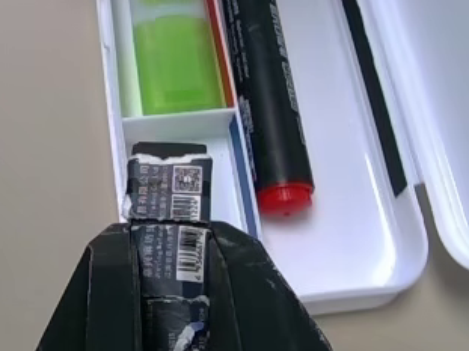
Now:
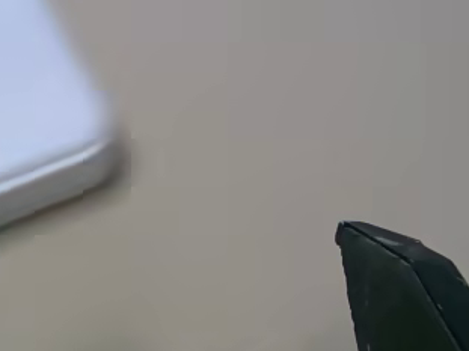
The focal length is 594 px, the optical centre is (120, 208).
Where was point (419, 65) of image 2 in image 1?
out of view
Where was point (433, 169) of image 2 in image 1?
out of view
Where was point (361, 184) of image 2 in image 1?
out of view
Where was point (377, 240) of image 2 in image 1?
on the gripper
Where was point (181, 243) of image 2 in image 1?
out of view
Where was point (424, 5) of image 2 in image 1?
out of view
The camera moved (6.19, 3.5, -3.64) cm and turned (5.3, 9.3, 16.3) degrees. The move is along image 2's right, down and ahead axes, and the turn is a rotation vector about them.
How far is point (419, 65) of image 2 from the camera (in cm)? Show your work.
Same point in image 1: out of view, so can't triangulate
Depth ~ 24.9 cm
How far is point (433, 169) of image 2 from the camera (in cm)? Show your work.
Same point in image 1: out of view, so can't triangulate
Depth ~ 22.6 cm
